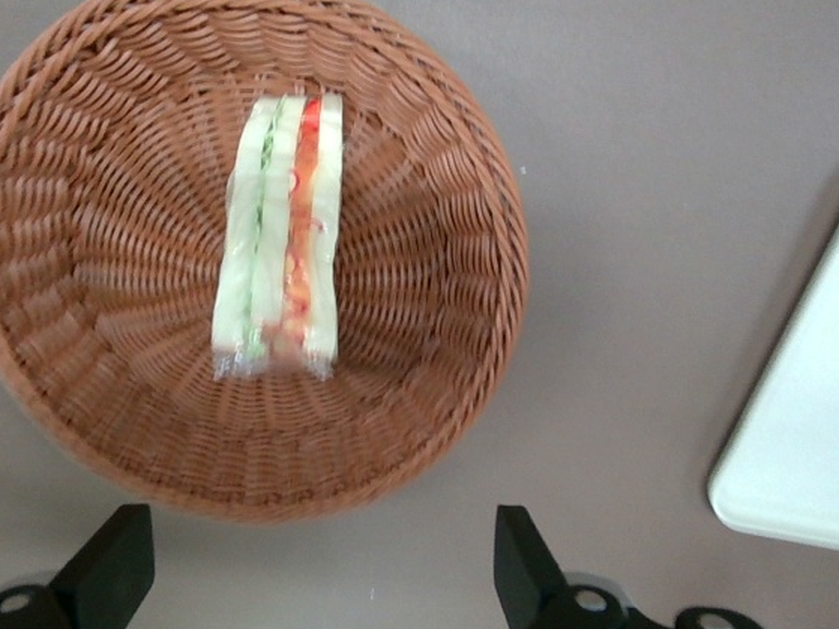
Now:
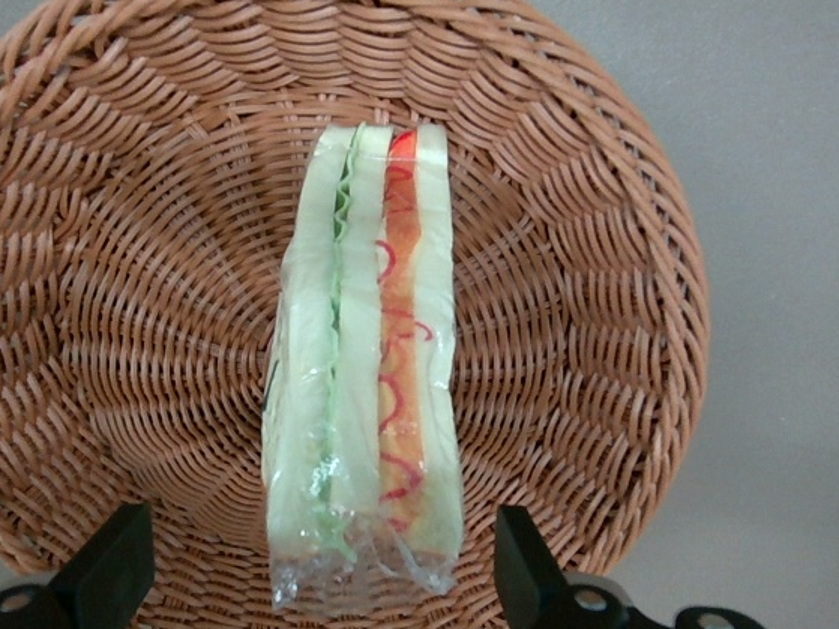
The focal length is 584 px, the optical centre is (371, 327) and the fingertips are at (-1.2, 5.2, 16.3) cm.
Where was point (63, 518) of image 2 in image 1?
[78, 394]
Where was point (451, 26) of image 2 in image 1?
[330, 26]
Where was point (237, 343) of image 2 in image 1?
[203, 259]
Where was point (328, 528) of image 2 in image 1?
[248, 331]
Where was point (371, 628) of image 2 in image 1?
[310, 472]
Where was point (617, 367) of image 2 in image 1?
[474, 265]
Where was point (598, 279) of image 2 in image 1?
[456, 202]
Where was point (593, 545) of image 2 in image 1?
[462, 398]
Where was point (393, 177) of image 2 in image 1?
[304, 130]
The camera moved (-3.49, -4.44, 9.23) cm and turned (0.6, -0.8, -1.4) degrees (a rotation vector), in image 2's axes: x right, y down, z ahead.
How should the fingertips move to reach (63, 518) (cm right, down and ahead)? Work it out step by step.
In image 1: (78, 394)
Lens distortion: small
With the camera's turn undone = (78, 394) rotated by (-0.6, 0.8, 1.4) degrees = (86, 393)
Disparity in y = 393 − 518 = -125 px
Pixels from centre = 393 − 327 = 66 px
Depth = (focal length × move down − pixels from centre × move ahead) ÷ disparity = (584 × (-4.44) − 66 × 9.23) ÷ (-125) = (-2592.96 − 609.18) ÷ (-125) = -3202.14 ÷ (-125) = 25.6 cm
Right of the camera ≈ -13.6 cm
Down from the camera ≈ 8.5 cm
From the fingertips = (right, down, depth) − fingertips = (-13.6, 8.5, 25.6) − (-1.2, 5.2, 16.3) = (-12.4, 3.3, 9.3) cm
Between the fingers? no
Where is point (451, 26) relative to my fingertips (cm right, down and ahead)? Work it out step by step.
In image 1: (330, 26)
Lens distortion: small
With the camera's turn undone = (330, 26) rotated by (-0.6, 0.8, 1.4) degrees = (346, 33)
Disparity in x = 346 − 451 = -105 px
Pixels from centre = 346 − 371 = -25 px
Depth = (focal length × move right − pixels from centre × move ahead) ÷ disparity = (584 × (-3.49) − (-25) × 9.23) ÷ (-105) = (-2038.16 − (-230.75)) ÷ (-105) = -1807.41 ÷ (-105) = 17.2 cm
Right of the camera = (x − centre x) × depth ÷ focal length = (451 − 371) × 17.2 ÷ 584 = 2.4 cm
Down from the camera = (y − centre y) × depth ÷ focal length = (26 − 327) × 17.2 ÷ 584 = -8.9 cm
From the fingertips = (right, down, depth) − fingertips = (2.4, -8.9, 17.2) − (-1.2, 5.2, 16.3) = (3.6, -14.1, 0.9) cm
Between the fingers? no
